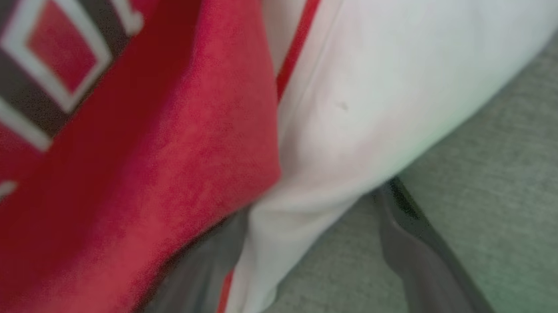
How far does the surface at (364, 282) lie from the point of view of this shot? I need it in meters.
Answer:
approx. 0.089 m
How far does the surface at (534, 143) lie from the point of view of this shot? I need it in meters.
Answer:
approx. 0.075 m
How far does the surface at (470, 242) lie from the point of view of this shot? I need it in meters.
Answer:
approx. 0.081 m
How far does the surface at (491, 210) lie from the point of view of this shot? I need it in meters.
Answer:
approx. 0.079 m
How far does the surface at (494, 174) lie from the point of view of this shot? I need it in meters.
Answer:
approx. 0.078 m
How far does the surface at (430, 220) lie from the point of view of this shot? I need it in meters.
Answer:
approx. 0.083 m
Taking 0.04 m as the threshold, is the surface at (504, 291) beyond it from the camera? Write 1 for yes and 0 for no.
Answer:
1
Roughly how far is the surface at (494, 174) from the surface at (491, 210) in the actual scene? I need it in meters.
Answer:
approx. 0.009 m
